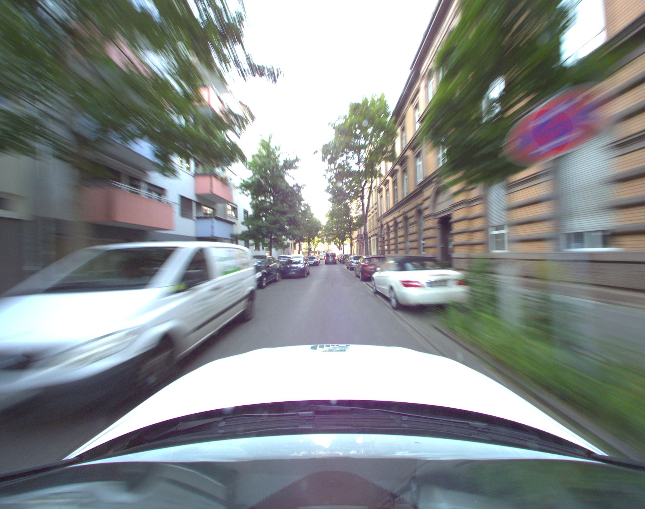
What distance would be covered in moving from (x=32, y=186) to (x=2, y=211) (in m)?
0.94

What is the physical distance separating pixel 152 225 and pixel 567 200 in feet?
47.0

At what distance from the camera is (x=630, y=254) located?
518 cm

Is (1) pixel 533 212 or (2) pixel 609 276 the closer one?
(2) pixel 609 276

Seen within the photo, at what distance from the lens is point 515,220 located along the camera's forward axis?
8.33 m

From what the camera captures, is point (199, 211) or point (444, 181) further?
point (199, 211)

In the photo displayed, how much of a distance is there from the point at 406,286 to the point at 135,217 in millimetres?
9768

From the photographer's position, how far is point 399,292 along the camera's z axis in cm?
609

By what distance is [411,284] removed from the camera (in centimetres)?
588

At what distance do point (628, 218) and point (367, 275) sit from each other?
30.9ft

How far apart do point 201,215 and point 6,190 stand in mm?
9901

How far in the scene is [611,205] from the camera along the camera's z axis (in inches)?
217

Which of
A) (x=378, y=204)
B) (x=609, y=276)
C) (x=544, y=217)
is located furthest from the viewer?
(x=378, y=204)

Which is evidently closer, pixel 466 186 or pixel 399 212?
pixel 466 186

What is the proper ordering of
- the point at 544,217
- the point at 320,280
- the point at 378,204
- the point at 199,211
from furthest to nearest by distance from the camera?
the point at 378,204 → the point at 199,211 → the point at 320,280 → the point at 544,217

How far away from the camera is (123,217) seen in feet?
27.6

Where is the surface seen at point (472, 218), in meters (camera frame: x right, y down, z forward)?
(6.67, -1.58, 11.08)

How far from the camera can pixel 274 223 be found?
17.3 meters

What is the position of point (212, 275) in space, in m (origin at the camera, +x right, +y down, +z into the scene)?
(-2.01, 0.38, 4.23)

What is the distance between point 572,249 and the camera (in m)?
6.88

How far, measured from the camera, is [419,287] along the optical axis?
579 centimetres

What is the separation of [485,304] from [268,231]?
14.5 meters

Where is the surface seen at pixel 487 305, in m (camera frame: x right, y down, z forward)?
(2.62, 0.84, 3.94)
